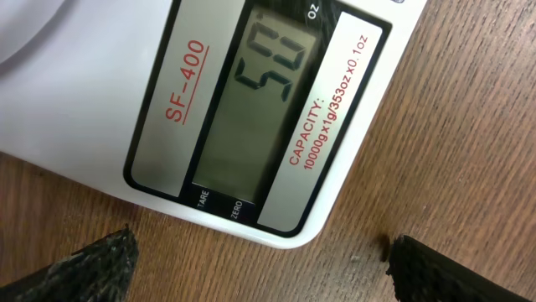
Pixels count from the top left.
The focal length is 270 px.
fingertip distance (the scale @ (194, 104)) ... 5.5 centimeters.
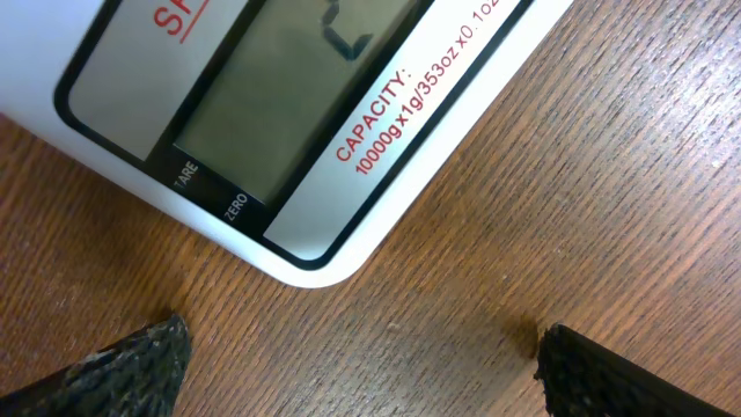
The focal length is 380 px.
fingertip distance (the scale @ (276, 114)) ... 6.0 centimeters.
